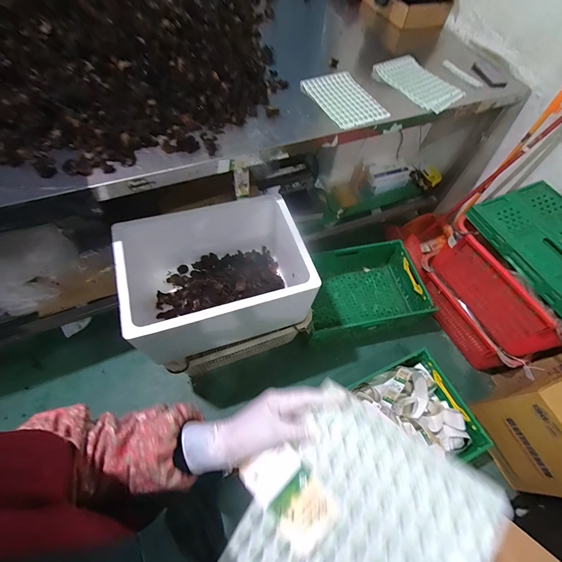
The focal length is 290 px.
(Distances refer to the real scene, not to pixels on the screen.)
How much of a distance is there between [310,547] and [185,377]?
3.576 feet

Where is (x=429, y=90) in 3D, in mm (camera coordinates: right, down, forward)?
(538, -687, 1054)

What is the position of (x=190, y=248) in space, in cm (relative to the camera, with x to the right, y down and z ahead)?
(-35.4, -12.5, 113.8)

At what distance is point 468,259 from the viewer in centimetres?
120.5

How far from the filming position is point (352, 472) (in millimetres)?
316

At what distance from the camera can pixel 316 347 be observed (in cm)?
138.1

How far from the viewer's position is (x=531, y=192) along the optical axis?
1178 mm

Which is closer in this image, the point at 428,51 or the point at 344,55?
the point at 428,51

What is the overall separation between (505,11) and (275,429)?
5.730ft

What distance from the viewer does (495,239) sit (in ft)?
3.617

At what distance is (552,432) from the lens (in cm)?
92.3

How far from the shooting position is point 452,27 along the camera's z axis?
4.334ft

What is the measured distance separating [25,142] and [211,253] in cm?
63.0

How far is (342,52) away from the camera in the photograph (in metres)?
1.578

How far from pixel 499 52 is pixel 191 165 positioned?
1.362 metres

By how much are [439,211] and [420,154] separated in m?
0.355

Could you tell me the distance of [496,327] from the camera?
1.221 meters

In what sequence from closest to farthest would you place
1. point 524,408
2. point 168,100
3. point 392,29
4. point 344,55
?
1. point 168,100
2. point 524,408
3. point 392,29
4. point 344,55

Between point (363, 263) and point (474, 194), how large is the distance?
58.8cm

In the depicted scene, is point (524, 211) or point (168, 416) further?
point (524, 211)

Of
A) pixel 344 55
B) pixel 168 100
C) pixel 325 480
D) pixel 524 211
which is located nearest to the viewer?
pixel 325 480

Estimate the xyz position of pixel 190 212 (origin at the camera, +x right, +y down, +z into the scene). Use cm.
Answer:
(-31.5, -23.9, 101.8)
